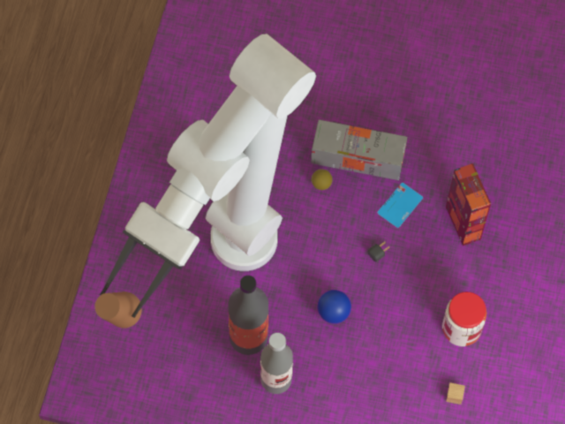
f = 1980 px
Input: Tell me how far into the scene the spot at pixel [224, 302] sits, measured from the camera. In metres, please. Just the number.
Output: 3.93
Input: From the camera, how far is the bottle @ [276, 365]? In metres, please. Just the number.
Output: 3.71
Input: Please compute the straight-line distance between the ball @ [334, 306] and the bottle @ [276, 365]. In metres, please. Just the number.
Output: 0.21
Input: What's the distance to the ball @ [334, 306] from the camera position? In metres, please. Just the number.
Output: 3.86
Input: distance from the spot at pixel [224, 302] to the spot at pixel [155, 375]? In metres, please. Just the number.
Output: 0.20
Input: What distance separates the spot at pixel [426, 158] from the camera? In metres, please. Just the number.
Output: 4.05
